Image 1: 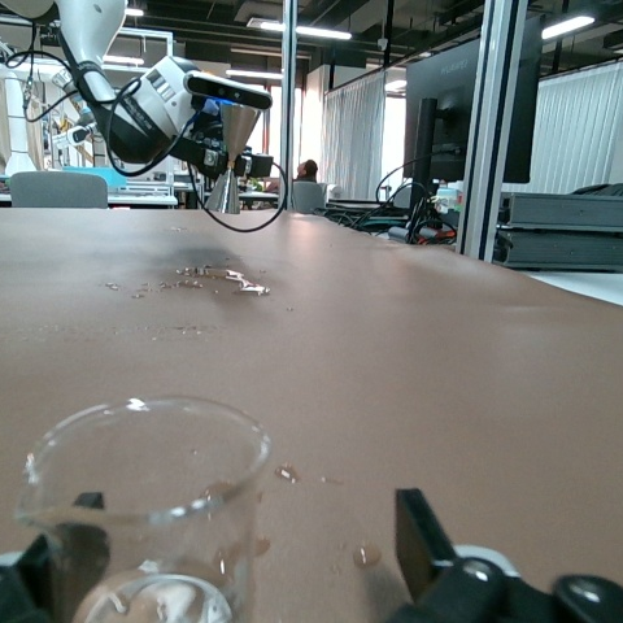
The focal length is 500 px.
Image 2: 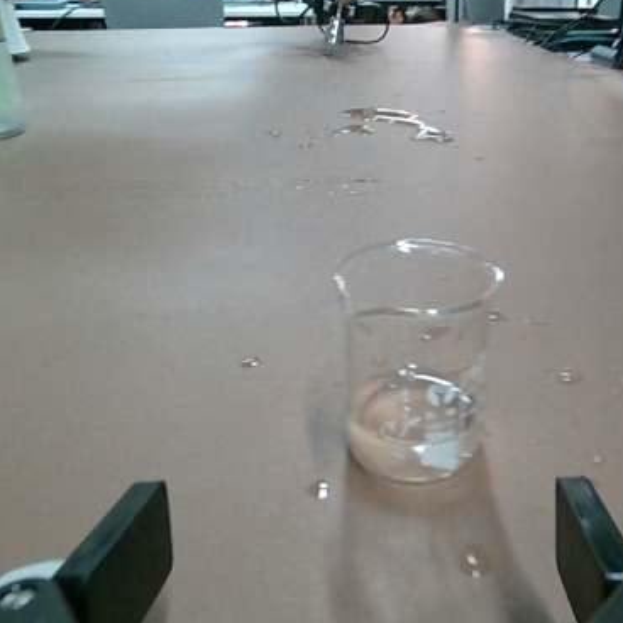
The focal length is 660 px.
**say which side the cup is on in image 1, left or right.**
left

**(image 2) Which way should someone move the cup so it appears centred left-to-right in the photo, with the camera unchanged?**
left

